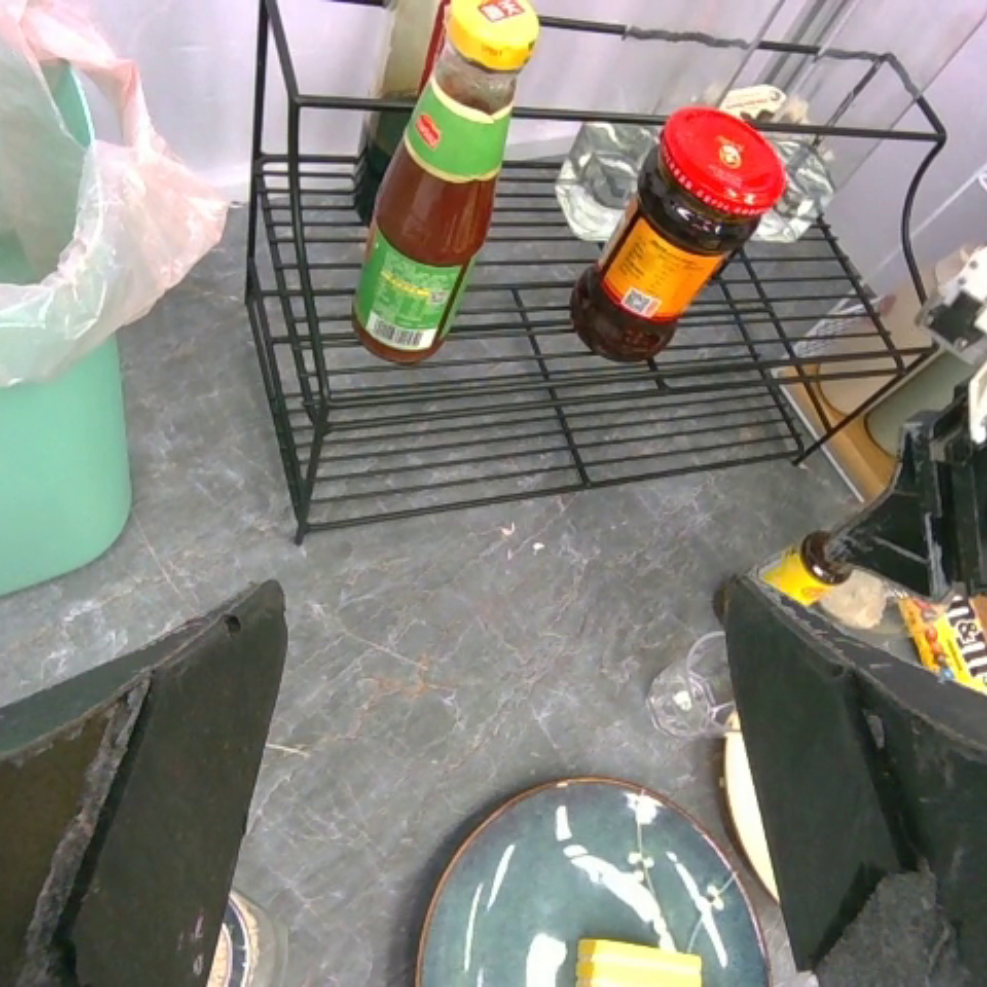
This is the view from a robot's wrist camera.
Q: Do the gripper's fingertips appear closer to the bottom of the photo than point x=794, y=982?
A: no
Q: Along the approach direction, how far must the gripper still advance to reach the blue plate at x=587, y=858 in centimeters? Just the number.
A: 6.4
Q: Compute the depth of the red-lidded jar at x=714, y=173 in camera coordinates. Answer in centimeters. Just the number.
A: 37.6
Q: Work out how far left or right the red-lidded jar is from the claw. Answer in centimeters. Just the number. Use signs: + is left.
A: -9.8
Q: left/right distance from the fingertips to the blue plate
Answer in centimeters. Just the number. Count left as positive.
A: -4.6
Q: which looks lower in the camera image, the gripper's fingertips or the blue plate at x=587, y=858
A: the blue plate at x=587, y=858
